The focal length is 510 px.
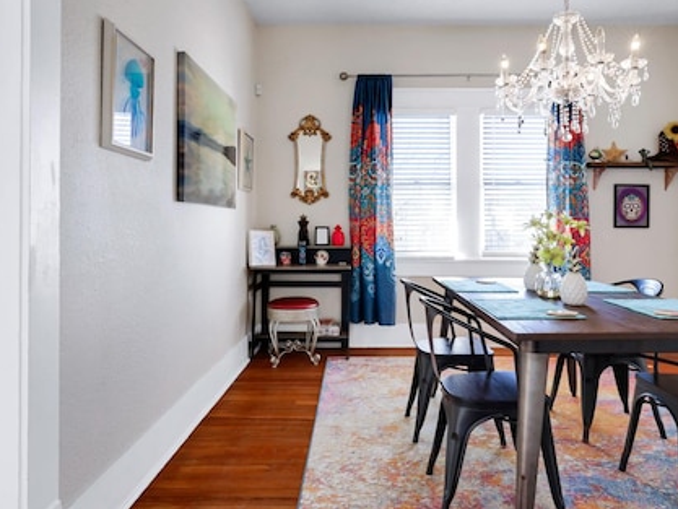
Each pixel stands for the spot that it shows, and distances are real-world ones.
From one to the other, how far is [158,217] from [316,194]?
2432 mm

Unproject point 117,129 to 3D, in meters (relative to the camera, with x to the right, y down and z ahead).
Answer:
(-0.87, -0.50, 2.04)

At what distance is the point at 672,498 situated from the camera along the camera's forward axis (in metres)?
2.09

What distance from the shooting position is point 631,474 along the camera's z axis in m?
2.31

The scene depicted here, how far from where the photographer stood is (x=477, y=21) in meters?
4.59

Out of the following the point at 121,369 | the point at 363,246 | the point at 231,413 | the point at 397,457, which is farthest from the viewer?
the point at 363,246

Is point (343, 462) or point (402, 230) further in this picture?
point (402, 230)

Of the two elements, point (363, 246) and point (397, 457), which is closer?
point (397, 457)

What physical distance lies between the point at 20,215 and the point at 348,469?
1755mm

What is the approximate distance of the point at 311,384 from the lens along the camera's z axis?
148 inches

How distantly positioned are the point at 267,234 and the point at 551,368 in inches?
106

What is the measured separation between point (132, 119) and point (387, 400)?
228 cm

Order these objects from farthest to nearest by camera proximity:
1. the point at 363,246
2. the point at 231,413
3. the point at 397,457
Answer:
the point at 363,246 → the point at 231,413 → the point at 397,457

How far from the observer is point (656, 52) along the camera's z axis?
4657 mm

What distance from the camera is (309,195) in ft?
15.8

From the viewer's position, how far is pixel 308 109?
481cm

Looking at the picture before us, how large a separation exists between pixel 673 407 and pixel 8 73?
252 cm

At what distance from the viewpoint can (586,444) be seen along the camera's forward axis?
8.64 feet

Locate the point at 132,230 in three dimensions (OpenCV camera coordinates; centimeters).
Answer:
(-87, -11, 222)

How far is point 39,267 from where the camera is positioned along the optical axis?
1.54 meters

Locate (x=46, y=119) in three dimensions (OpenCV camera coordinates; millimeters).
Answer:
(-867, -404, 1555)

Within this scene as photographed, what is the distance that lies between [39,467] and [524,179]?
4354 mm

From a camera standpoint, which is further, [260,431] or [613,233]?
[613,233]
